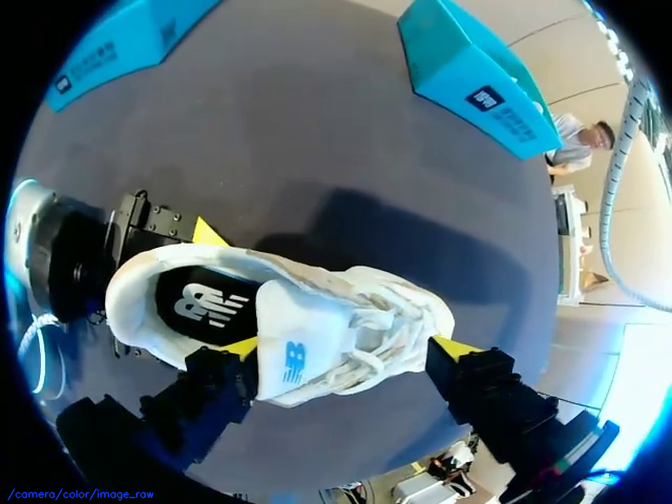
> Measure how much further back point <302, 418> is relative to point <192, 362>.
Point <302, 418> is 14 cm farther back.
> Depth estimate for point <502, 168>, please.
The camera is 35 cm from point <502, 168>.
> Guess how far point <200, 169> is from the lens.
I'd estimate 17 cm.
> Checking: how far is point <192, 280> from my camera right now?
Its depth is about 14 cm.
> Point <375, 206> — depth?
It's about 24 cm away.
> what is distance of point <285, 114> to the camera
It's roughly 20 cm from the lens.
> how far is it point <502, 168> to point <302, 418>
Roughly 55 cm.
